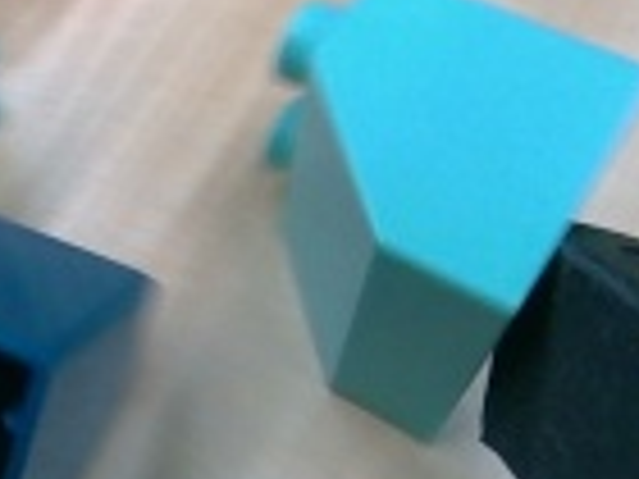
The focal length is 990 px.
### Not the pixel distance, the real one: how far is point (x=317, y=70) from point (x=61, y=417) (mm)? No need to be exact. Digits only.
42

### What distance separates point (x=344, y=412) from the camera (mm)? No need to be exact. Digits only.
117

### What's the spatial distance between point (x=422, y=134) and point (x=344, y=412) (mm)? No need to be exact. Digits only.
36

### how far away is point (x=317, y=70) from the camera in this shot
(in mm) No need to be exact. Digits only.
102

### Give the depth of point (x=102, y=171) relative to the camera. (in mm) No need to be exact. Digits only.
131

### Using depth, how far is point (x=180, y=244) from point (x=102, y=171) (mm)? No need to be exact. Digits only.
15

